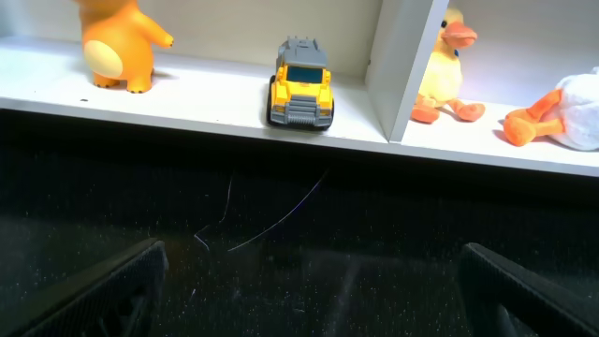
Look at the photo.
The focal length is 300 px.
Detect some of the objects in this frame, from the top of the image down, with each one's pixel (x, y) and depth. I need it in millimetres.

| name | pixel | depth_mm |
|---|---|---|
| orange dinosaur figurine | [118, 38] | 291 |
| yellow duck plush | [443, 78] | 339 |
| yellow toy truck | [299, 92] | 265 |
| white plush toy | [569, 114] | 308 |

